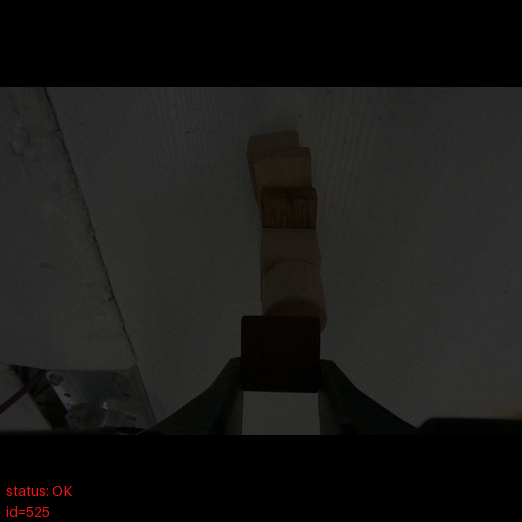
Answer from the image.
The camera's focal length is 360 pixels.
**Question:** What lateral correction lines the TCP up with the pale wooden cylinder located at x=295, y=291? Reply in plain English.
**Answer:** 0.5cm right or so.

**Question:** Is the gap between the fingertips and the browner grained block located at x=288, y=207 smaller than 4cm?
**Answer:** No

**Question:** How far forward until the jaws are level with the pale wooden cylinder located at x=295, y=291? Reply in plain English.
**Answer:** Looks like 2.6cm.

